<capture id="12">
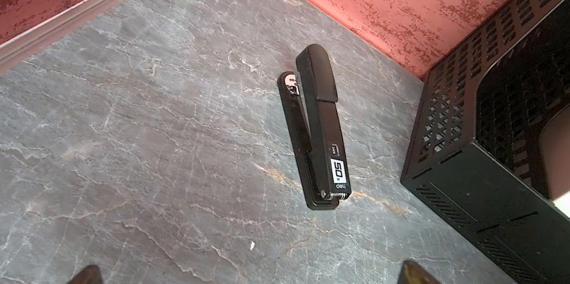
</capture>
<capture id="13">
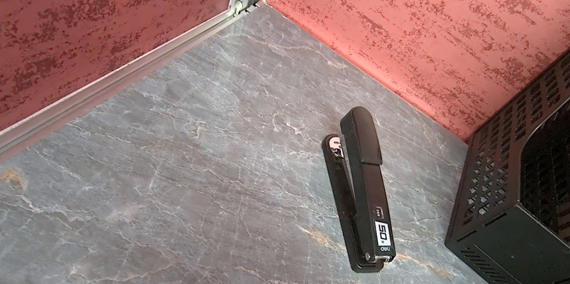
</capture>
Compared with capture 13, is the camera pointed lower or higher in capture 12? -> Lower
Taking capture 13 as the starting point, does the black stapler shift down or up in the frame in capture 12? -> Up
